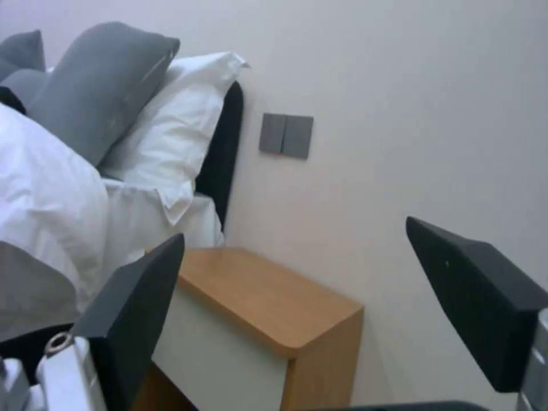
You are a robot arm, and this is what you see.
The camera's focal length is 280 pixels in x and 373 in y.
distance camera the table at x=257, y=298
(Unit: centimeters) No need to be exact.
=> Approximately 52cm.
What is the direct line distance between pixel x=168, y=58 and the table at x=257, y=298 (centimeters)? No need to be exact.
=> Approximately 58cm.
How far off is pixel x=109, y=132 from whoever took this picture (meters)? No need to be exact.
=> Approximately 0.70m.
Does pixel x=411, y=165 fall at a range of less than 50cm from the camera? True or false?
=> False.
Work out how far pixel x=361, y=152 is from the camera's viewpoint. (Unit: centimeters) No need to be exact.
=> Approximately 69cm.
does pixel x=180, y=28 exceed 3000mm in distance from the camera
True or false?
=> False.
